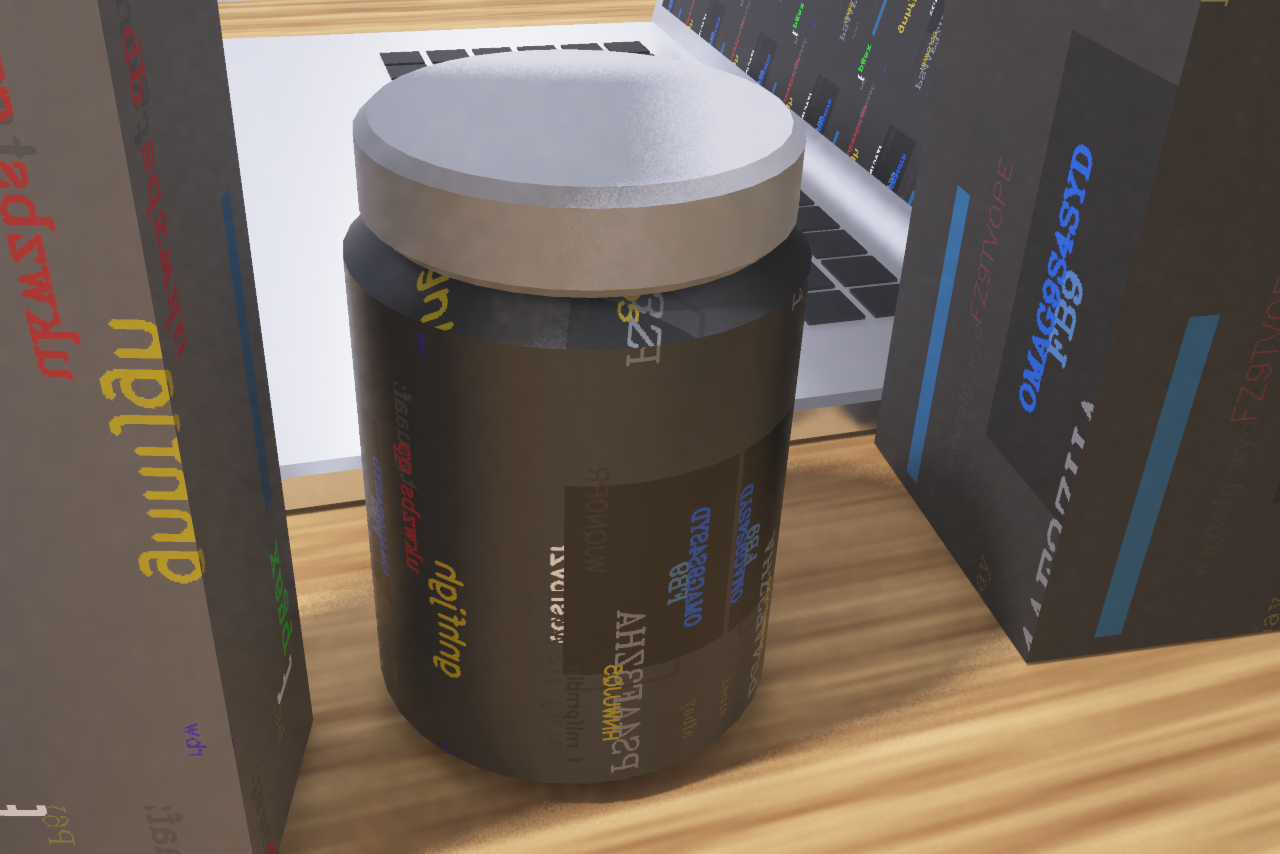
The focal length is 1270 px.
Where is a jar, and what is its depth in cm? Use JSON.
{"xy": [574, 399], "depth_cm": 16.6}
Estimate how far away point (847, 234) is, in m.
0.379
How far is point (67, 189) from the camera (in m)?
0.128
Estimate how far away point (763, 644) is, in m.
0.220
